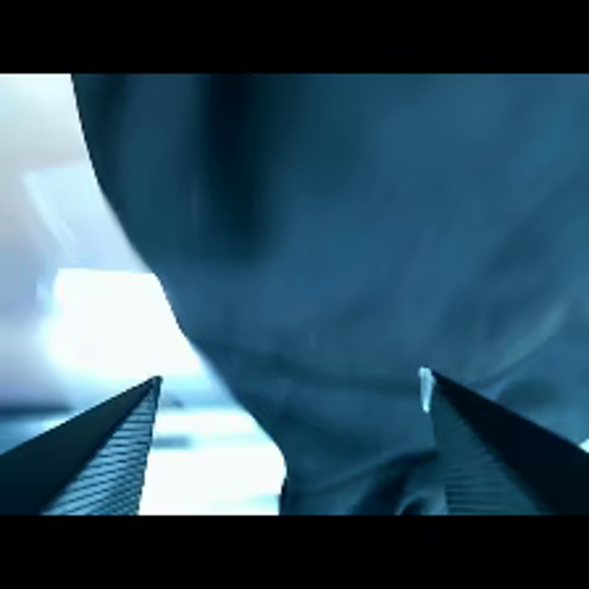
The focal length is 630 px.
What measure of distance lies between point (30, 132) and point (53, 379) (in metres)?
0.10

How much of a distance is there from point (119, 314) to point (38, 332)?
3.0 cm

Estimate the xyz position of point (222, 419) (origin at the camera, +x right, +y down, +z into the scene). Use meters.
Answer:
(-0.024, 0.053, 0.292)

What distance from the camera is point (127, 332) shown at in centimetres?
24.8

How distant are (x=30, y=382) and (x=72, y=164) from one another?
92 mm

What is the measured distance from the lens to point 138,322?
24.7cm

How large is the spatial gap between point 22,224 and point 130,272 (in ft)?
0.14

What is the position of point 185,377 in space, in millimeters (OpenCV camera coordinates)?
(-38, 31, 270)

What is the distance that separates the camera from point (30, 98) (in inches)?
7.42

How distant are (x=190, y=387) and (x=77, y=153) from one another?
11.4 centimetres

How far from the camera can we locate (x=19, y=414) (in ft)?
0.83

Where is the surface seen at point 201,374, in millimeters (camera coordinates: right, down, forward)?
(-32, 30, 273)

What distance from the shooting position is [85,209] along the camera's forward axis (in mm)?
215

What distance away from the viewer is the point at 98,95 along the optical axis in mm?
186

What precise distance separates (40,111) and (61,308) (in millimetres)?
74

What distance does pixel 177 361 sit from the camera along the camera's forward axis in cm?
26.4

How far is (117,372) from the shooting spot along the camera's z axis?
25.7cm

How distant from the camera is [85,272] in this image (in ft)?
0.75
